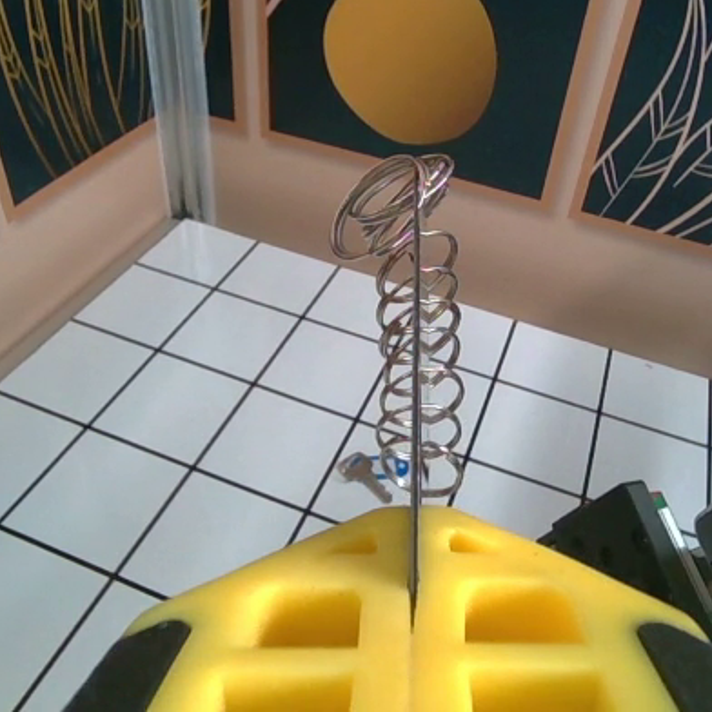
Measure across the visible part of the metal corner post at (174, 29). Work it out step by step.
Real size ≈ 5.5 cm
Opposite edges: (145, 32), (199, 28)
Apparent size = √((199 − 145)² + (32 − 28)²) = 54 px
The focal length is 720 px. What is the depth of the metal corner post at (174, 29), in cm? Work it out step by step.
Depth = focal length × real size / apparent size = 720 × 5.5 / 54 = 73.3 cm
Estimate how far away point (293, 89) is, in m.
0.763
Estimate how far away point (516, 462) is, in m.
0.608
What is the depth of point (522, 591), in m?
0.072
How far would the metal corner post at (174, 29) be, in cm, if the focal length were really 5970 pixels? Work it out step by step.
Depth = focal length × real size / apparent size = 5970 × 5.5 / 54 = 608.1 cm
